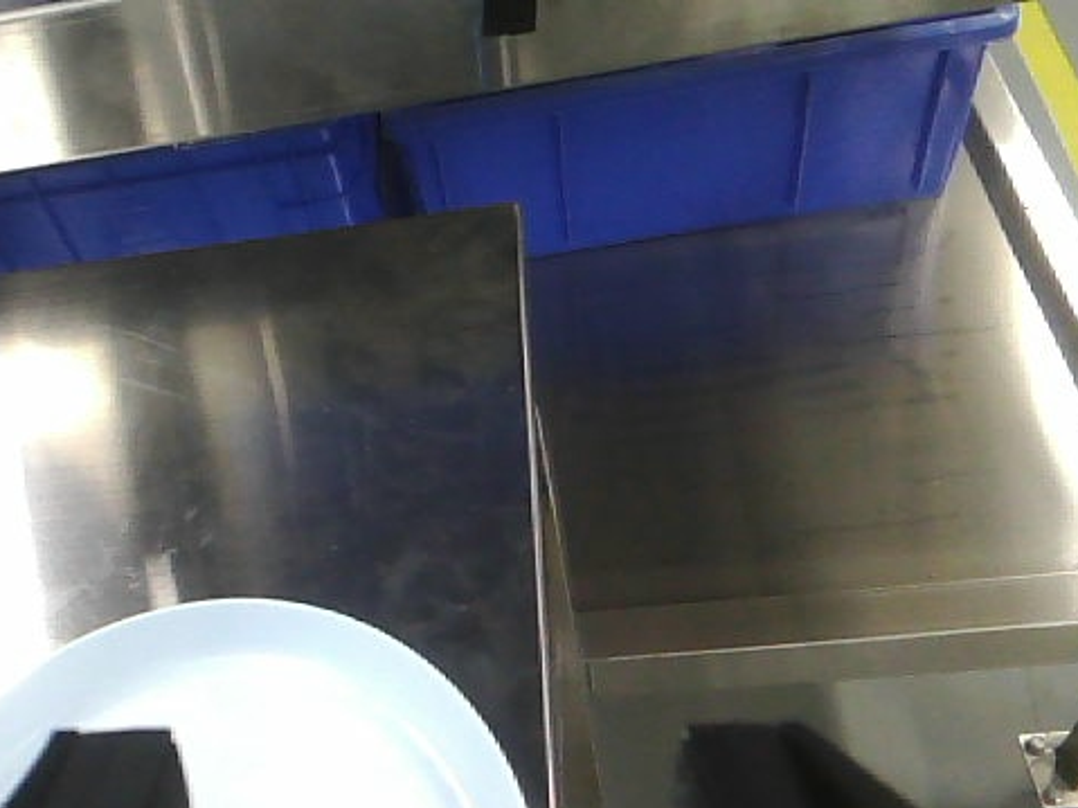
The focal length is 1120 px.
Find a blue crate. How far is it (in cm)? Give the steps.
Position in the image: (847, 122)
Opposite edges: (409, 194), (969, 101)
Apparent size = sqrt((969 - 409)^2 + (194 - 101)^2) = 568 px
Actual size: about 45.5 cm
Depth = focal length * actual size / apparent size = 1120 * 45.5 / 568 = 89.7 cm
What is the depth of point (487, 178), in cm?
96.6
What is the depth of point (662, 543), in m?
0.822
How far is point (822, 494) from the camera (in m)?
0.823
